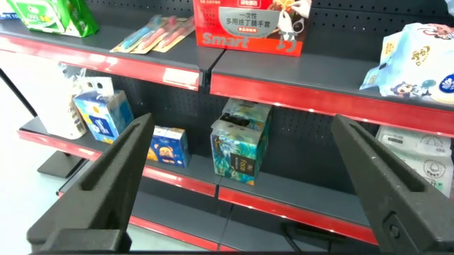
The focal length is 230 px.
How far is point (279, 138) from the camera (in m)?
0.828
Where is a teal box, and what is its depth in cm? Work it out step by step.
Pixel: (104, 110)
Opposite edges: (87, 123), (127, 101)
Size in the image = √((127 - 87)² + (123 - 101)²) = 46 px
Physical size ≈ 14.9 cm
Distance from the camera = focal length · physical size / size in the image = 230 · 14.9 / 46 = 74.5 cm
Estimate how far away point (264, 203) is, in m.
0.681
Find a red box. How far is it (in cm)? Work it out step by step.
Pixel: (259, 25)
Opposite edges: (196, 28), (306, 28)
Size in the image = 306 - 196 = 110 px
Physical size ≈ 22.9 cm
Distance from the camera = focal length · physical size / size in the image = 230 · 22.9 / 110 = 47.9 cm
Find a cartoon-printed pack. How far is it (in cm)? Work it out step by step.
Pixel: (413, 74)
Opposite edges: (406, 98), (416, 23)
Size in the image = √((416 - 406)² + (98 - 23)²) = 76 px
Physical size ≈ 11.0 cm
Distance from the camera = focal length · physical size / size in the image = 230 · 11.0 / 76 = 33.3 cm
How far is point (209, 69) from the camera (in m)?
0.456
